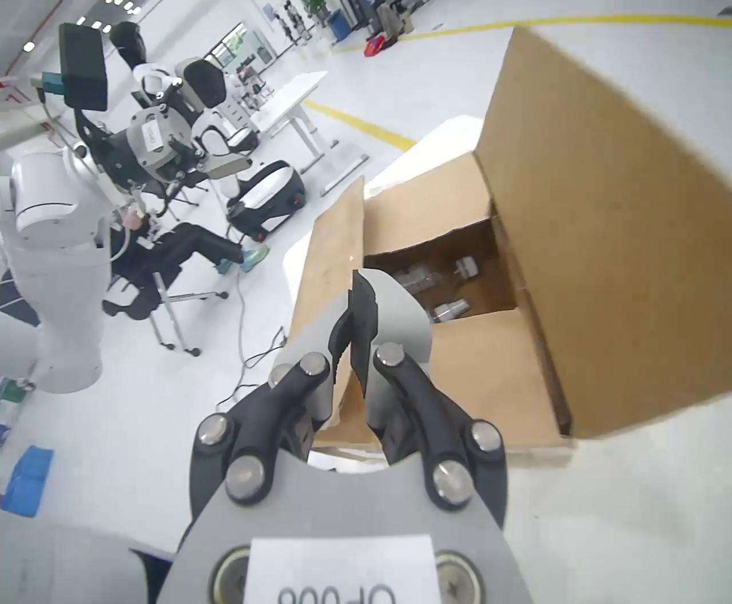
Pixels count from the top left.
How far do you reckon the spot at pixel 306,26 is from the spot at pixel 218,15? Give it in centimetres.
181.7 centimetres

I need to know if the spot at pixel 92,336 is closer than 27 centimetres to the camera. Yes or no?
no

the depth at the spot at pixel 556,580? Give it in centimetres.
20.6 centimetres

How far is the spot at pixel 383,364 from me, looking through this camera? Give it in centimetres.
8.4 centimetres

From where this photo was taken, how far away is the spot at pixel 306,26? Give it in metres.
5.652 metres

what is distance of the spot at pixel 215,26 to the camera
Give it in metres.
5.015 metres

